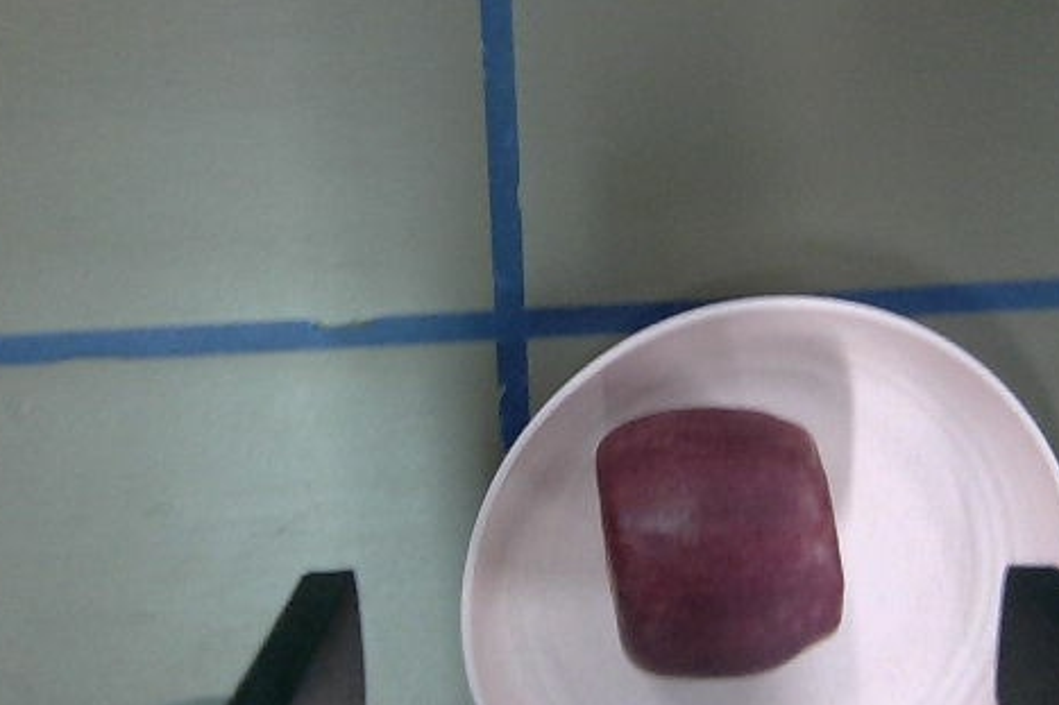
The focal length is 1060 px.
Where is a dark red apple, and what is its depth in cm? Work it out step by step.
Position in the image: (722, 540)
Opposite edges: (701, 409), (740, 673)
Size in the image = sqrt((740 - 701)^2 + (673 - 409)^2) = 267 px
Physical size: about 7.2 cm
Distance = focal length * physical size / size in the image = 1060 * 7.2 / 267 = 28.6 cm
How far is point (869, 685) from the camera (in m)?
0.36
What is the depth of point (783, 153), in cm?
33.4
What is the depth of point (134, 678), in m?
0.36
